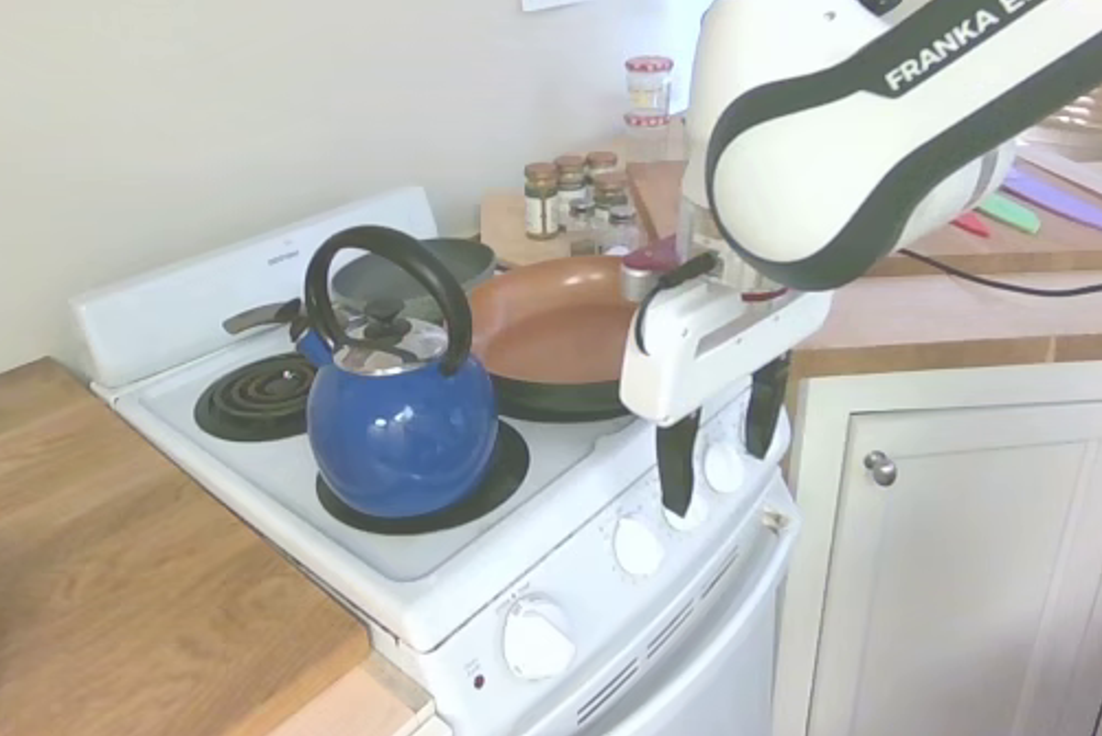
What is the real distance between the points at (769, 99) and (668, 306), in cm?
16.0
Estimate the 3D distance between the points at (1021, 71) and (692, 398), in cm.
28.0
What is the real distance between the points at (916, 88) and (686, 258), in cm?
22.2
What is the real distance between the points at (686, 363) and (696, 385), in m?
0.03
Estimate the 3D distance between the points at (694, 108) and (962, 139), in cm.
19.3
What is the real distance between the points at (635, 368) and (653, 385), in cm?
1.5
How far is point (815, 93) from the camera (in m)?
0.37
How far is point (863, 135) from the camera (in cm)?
35.9
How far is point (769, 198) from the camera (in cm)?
38.8
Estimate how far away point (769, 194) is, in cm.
38.7
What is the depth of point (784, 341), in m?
0.60
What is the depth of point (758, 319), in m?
0.57
